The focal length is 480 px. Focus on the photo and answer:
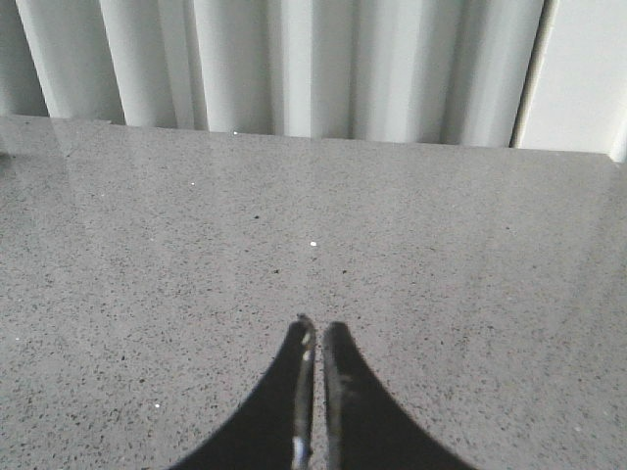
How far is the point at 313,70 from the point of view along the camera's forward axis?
0.62m

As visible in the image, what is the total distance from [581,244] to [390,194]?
0.643ft

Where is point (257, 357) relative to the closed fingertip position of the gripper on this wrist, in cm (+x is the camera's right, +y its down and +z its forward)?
(-4.3, 6.3, 22.5)

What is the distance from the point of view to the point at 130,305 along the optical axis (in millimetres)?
386

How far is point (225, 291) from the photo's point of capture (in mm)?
402

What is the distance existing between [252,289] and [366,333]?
4.13 inches

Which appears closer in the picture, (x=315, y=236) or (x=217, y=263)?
(x=217, y=263)

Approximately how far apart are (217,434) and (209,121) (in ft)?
2.16

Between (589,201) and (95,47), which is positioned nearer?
(589,201)

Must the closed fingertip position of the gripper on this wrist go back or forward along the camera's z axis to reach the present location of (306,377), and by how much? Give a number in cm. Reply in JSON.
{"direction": "back", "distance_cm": 3.0}

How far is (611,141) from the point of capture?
62.0 centimetres

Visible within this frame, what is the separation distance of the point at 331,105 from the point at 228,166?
0.17 m

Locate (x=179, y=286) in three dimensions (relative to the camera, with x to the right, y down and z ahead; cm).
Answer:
(-11.6, 5.2, 40.7)

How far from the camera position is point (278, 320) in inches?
14.73

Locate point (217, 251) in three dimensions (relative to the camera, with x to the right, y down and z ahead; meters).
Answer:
(-0.093, 0.025, 0.450)

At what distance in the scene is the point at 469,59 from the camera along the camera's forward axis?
24.16 inches

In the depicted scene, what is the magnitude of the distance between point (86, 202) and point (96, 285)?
0.15 m

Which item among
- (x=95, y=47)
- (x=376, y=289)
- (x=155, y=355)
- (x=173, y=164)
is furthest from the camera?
(x=95, y=47)

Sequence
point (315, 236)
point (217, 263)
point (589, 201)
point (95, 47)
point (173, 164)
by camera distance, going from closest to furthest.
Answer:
point (217, 263), point (315, 236), point (589, 201), point (173, 164), point (95, 47)

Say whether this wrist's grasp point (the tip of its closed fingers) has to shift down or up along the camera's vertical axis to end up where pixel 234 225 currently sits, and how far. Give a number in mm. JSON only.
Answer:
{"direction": "up", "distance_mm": 31}

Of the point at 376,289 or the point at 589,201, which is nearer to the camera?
the point at 376,289

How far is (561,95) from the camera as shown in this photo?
598mm

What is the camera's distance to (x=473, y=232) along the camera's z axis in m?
0.48

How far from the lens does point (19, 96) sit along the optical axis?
2.371 feet

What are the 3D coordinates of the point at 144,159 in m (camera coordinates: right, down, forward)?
(-0.220, -0.084, 0.614)

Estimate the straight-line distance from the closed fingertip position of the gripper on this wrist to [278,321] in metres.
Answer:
0.26

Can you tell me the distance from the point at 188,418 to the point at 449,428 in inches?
6.36
